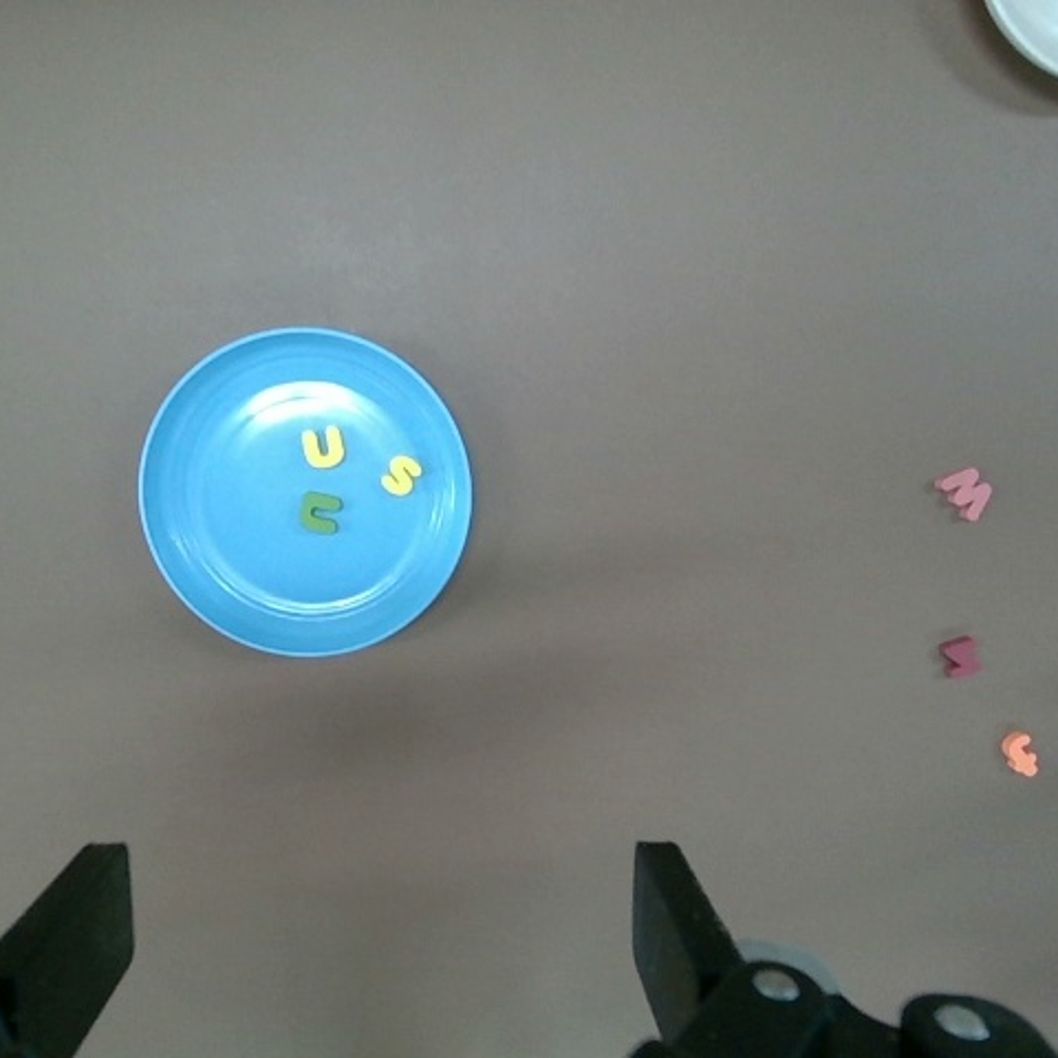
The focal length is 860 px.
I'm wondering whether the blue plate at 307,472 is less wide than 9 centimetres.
No
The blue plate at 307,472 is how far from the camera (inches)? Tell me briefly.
The blue plate at 307,472 appears at a camera distance of 20.6 inches.
